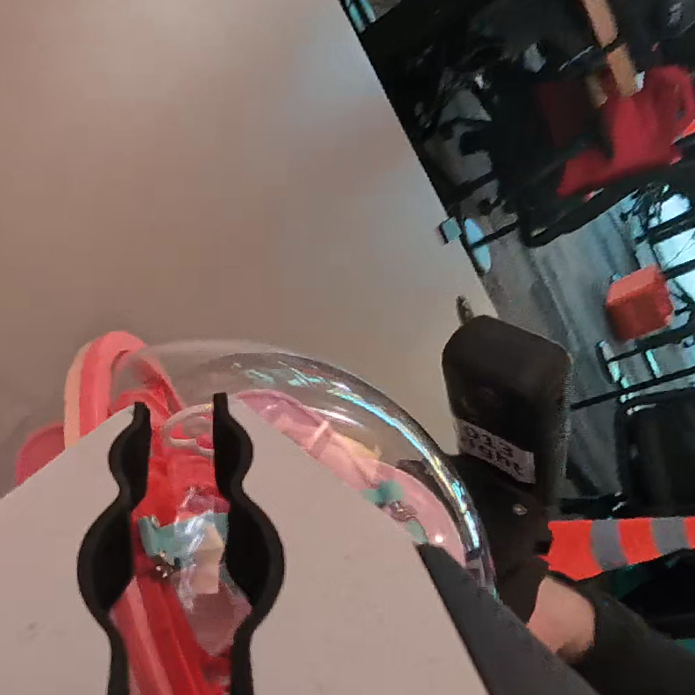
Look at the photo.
depth check: the point at <453, 88> vs the point at <370, 72>, which is farther
point at <453, 88>
Checking: how far is the point at <362, 547> from my camera right now? Give it in cm. Round it. Leave out the unit.
9
Which is closest to the camera between the point at <215, 148> and the point at <459, 53>?
point at <215, 148>
need distance the point at <453, 88> to the point at <370, 72>
Give it in cm. Round it. Leave out the unit.
223
From this vantage point, how far off is the point at <159, 380>? Give it in cm. Round it. Leave out the unit.
18
Work out how far the point at <658, 35> is from the camera's viewpoint. Give it in cm. Round it. Leave out the unit.
177
